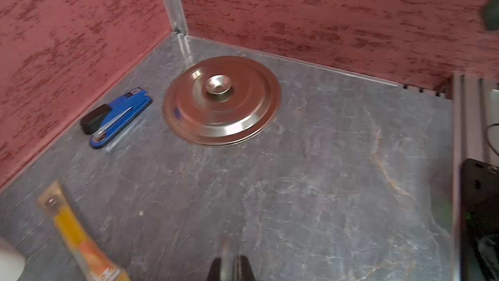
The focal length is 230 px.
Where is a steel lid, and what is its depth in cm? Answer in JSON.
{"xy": [223, 100], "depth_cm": 49.7}
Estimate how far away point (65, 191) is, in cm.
42.9
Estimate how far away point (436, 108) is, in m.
0.448
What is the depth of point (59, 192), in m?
0.413
